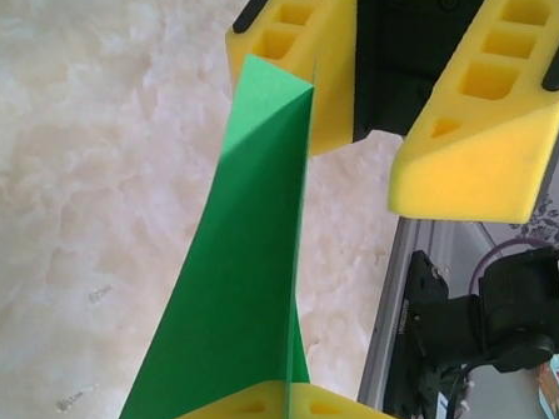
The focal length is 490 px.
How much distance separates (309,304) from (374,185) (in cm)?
19.7

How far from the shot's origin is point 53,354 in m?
0.225

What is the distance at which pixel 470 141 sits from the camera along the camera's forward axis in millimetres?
90

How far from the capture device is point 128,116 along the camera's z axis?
0.307m

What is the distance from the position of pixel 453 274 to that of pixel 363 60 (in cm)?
51.5

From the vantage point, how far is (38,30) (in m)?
0.279

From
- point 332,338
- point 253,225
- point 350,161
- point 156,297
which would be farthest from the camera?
point 350,161

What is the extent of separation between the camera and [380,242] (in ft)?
1.649

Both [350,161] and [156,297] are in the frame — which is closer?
[156,297]

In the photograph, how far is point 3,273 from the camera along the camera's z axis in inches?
8.72

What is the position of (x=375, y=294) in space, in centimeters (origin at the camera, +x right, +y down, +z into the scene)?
(9.1, 8.0, 46.1)

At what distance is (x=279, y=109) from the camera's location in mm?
101

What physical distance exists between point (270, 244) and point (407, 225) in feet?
1.585

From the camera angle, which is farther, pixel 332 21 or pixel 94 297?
pixel 94 297

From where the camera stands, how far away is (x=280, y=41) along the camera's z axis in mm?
125

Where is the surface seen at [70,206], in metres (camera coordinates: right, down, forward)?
(-0.109, -0.001, 0.258)

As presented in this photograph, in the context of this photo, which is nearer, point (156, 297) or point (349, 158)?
point (156, 297)

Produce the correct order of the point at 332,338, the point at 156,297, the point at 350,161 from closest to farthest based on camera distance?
1. the point at 156,297
2. the point at 332,338
3. the point at 350,161

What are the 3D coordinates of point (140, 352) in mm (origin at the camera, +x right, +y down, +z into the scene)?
(-74, 76, 260)

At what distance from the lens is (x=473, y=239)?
0.714 metres

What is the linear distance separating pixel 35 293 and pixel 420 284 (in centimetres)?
39.5

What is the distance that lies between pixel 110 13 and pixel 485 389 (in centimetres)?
55.0

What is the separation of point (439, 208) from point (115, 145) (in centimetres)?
23.6
